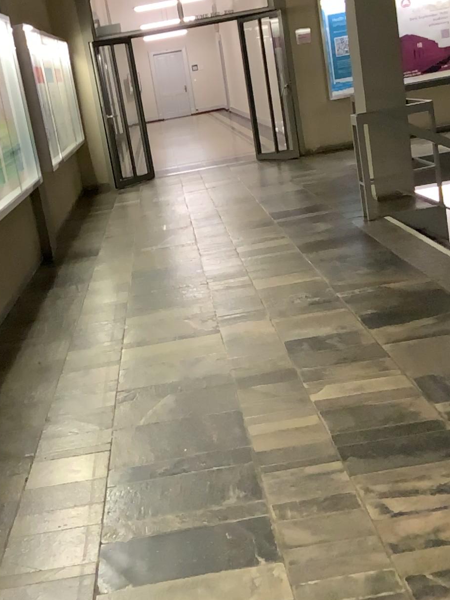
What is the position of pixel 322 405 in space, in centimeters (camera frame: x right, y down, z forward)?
(41, 44, 342)

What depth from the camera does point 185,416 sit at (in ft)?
11.6

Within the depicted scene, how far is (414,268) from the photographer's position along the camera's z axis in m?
5.03

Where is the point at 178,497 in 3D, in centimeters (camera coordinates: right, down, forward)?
(-17, 71, 288)

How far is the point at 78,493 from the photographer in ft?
9.78

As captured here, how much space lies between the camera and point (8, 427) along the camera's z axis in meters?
3.65

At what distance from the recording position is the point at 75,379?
13.5 ft

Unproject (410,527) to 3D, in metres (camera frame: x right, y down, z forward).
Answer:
(0.56, 0.69, 2.51)

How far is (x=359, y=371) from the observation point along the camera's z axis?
370 centimetres

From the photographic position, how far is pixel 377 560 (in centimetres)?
238

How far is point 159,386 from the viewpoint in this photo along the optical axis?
3892 mm

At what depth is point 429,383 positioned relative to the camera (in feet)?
11.4
